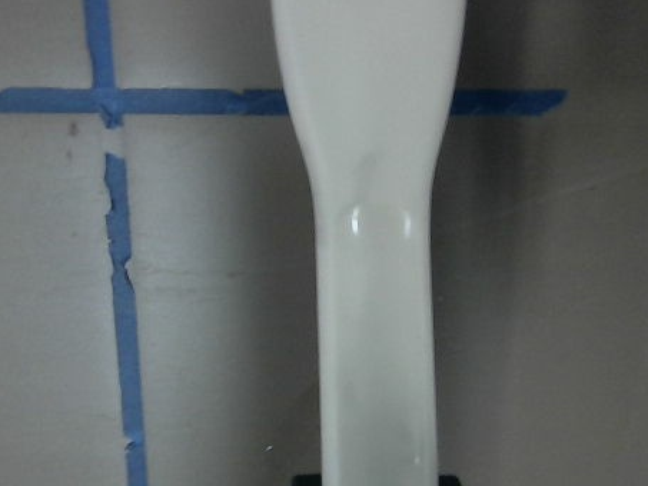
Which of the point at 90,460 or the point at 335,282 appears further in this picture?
the point at 90,460

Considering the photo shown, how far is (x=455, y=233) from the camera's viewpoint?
0.944 feet

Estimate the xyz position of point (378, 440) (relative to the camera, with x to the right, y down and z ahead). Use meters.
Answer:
(0.011, 0.040, 0.133)

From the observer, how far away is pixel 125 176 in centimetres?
28.4

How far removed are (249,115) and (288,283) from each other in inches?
2.93

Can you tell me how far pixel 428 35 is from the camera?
0.135 metres

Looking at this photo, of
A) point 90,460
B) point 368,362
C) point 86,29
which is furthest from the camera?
point 90,460

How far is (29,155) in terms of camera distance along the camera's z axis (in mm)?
282

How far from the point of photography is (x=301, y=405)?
0.310 m

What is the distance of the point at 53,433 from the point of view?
12.43 inches

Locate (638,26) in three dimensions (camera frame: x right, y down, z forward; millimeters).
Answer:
(123, -85, 265)

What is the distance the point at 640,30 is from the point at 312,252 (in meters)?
0.158

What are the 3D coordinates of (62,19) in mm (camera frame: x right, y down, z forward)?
(-104, -88, 268)

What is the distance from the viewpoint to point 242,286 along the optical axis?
0.969 ft

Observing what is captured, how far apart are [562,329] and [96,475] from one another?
0.768 ft

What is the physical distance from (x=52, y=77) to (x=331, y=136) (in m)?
0.183

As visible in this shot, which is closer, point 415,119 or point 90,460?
point 415,119

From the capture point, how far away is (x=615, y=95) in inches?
10.71

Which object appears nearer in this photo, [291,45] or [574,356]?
[291,45]

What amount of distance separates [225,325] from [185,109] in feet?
0.315

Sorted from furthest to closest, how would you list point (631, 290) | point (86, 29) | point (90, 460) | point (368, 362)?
point (90, 460) > point (631, 290) > point (86, 29) > point (368, 362)

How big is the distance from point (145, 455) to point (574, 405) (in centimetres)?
20.7

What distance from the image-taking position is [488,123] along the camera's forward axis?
27.6 centimetres
